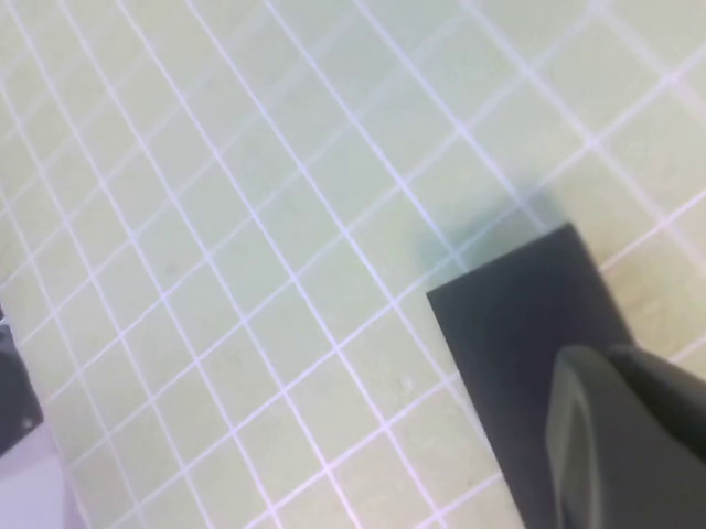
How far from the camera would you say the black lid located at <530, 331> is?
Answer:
274 mm, roughly.
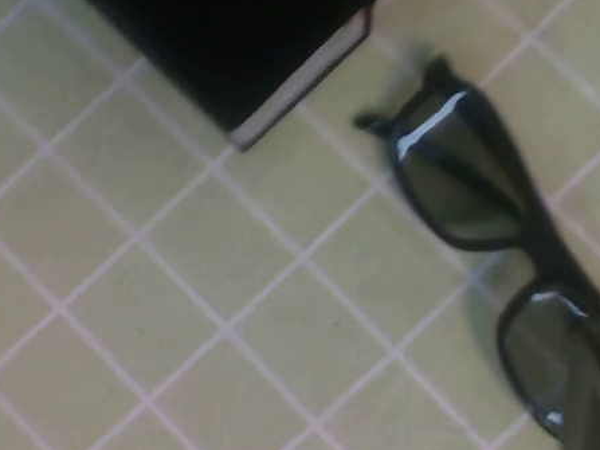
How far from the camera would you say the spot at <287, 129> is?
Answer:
305 mm, roughly.
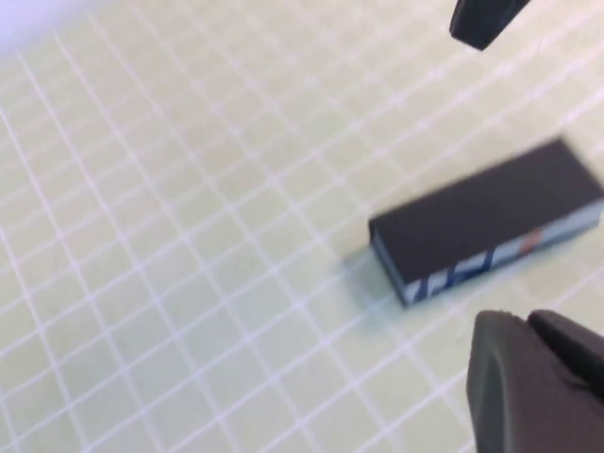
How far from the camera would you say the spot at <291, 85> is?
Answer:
593 mm, roughly.
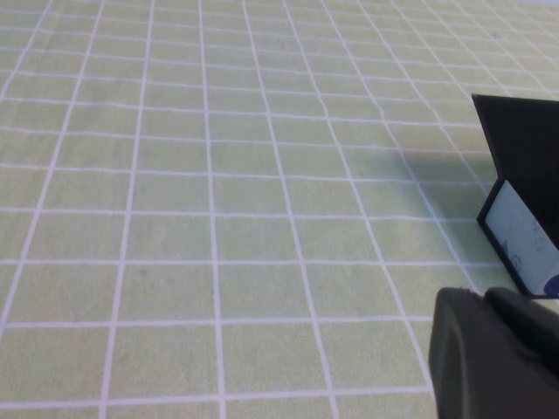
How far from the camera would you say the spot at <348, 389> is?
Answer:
239 mm, roughly.
